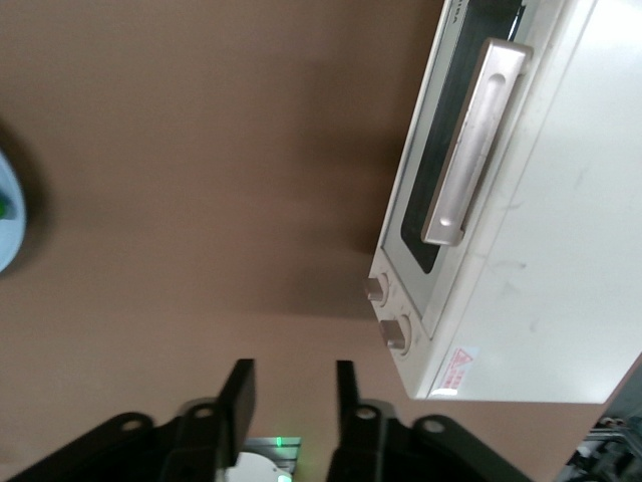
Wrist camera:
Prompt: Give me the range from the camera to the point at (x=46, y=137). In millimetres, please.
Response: 375 millimetres

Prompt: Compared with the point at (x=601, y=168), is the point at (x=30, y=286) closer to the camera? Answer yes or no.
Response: No

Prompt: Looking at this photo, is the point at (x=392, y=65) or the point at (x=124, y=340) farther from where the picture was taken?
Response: The point at (x=124, y=340)

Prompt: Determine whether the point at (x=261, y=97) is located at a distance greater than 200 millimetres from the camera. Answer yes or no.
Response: Yes

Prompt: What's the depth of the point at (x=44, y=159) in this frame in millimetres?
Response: 384 millimetres

